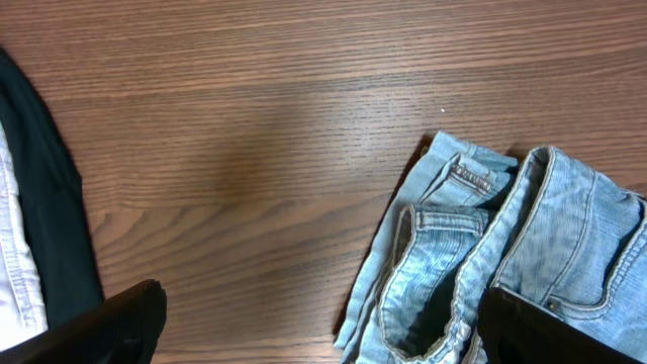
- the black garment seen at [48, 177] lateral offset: 212mm left.
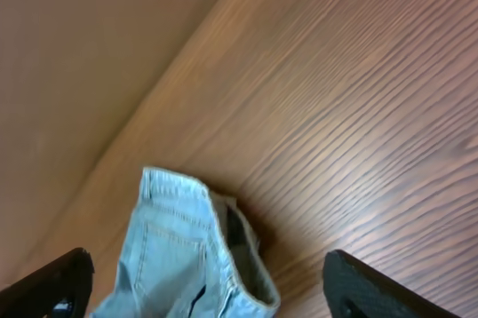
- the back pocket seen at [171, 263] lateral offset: 58mm left.
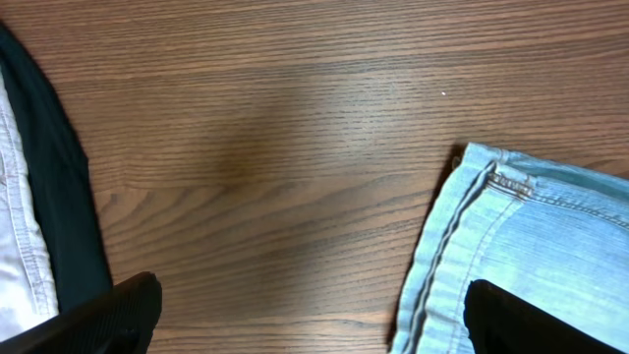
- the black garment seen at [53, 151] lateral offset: 206mm left.
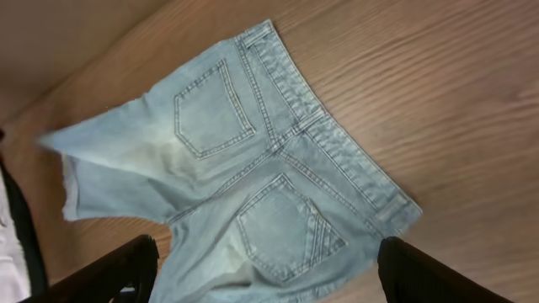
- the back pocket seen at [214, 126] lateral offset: 88mm left.
